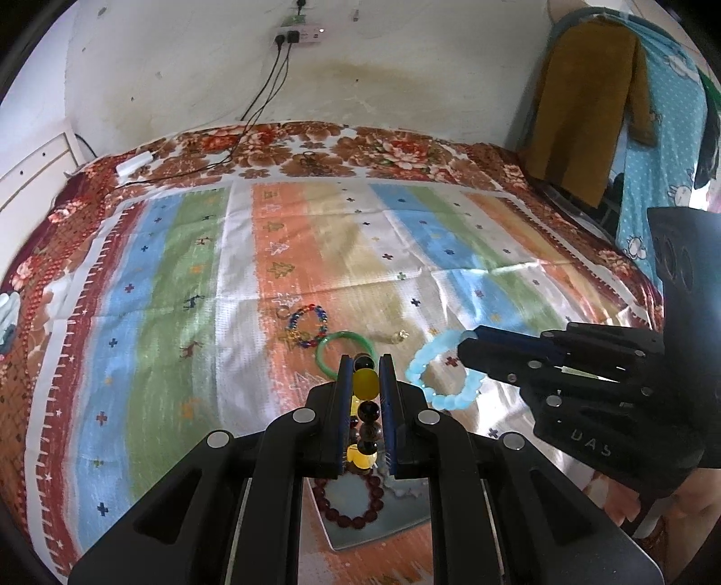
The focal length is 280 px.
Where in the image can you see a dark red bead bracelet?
[349, 500]

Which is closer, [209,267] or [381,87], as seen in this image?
[209,267]

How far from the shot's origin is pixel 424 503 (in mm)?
217

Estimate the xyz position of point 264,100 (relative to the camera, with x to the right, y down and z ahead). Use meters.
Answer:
(-0.366, -0.714, 0.767)

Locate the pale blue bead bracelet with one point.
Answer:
[435, 369]

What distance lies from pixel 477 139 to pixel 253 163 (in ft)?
3.42

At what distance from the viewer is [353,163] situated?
83.1 centimetres

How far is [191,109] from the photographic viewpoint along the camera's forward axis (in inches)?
26.74

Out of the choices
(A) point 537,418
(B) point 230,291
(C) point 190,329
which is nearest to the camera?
(A) point 537,418

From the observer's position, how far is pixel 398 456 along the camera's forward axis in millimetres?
63

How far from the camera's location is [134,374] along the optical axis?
0.808ft

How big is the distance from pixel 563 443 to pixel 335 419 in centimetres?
8.1

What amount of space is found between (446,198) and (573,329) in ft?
2.40

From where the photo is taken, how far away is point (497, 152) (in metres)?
1.06

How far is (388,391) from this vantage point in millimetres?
91

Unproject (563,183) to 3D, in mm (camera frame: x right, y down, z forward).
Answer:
(827, -477, 869)

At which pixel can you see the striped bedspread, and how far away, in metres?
(158, 315), 0.318 metres

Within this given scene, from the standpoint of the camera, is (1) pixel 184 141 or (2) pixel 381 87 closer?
(1) pixel 184 141

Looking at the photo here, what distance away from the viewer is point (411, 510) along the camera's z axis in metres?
0.21

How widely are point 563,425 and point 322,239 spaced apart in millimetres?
485
